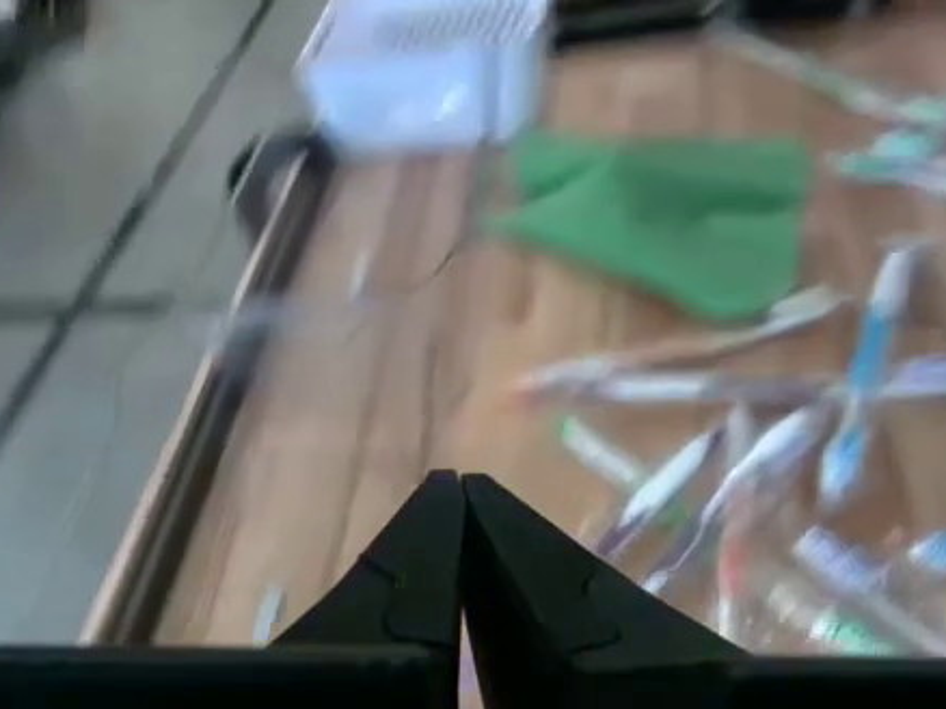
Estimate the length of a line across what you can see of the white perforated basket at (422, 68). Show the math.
Real span ≈ 19.4 cm
Opposite edges: (299, 77), (543, 77)
Span in pixels = 543 - 299 = 244 px
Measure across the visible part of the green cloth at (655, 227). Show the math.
Real span ≈ 20.2 cm
Opposite edges: (489, 223), (800, 232)
Span in pixels = √((800 - 489)² + (232 - 223)²) = 311 px
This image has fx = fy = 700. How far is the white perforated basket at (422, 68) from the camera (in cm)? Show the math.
Distance from the camera = focal length × real span / span in pixels = 700 × 19.4 / 244 = 55.7 cm
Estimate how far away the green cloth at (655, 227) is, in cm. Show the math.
Distance from the camera = focal length × real span / span in pixels = 700 × 20.2 / 311 = 45.5 cm
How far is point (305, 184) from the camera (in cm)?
59.3
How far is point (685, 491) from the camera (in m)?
0.336
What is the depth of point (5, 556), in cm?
167.3
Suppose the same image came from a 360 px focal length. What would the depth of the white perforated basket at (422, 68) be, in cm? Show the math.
Distance from the camera = focal length × real span / span in pixels = 360 × 19.4 / 244 = 28.6 cm
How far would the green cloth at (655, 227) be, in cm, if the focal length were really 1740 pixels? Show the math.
Distance from the camera = focal length × real span / span in pixels = 1740 × 20.2 / 311 = 113.0 cm
